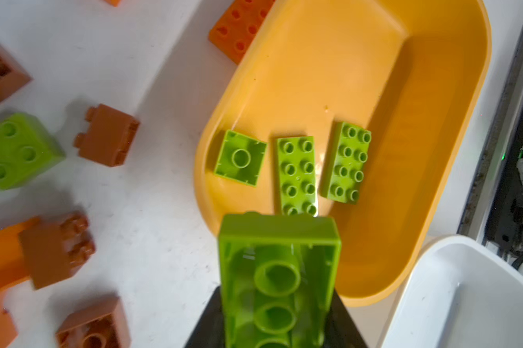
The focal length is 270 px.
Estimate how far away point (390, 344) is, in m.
0.252
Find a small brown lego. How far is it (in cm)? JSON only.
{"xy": [103, 146], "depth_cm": 15.8}
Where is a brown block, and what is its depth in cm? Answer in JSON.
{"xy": [58, 247], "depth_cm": 15.1}
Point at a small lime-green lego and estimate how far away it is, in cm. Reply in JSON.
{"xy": [13, 150], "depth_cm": 15.4}
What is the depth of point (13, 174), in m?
0.153
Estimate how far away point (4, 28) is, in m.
0.169
